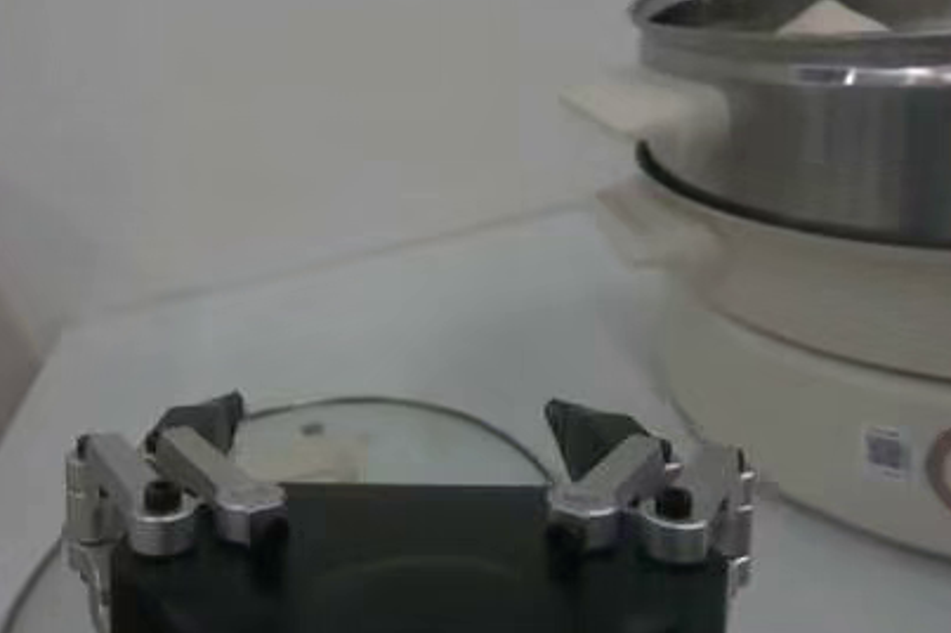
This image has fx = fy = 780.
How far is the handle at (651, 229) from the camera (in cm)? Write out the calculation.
Real size: about 3.6 cm
Endpoints: (626, 263), (671, 205)
Size in pixels = sqrt((671 - 626)^2 + (263 - 205)^2) = 73 px
Distance = focal length * real size / size in pixels = 780 * 3.6 / 73 = 38.5 cm
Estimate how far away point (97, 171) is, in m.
0.660
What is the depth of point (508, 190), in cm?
69.5
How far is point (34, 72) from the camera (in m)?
0.627
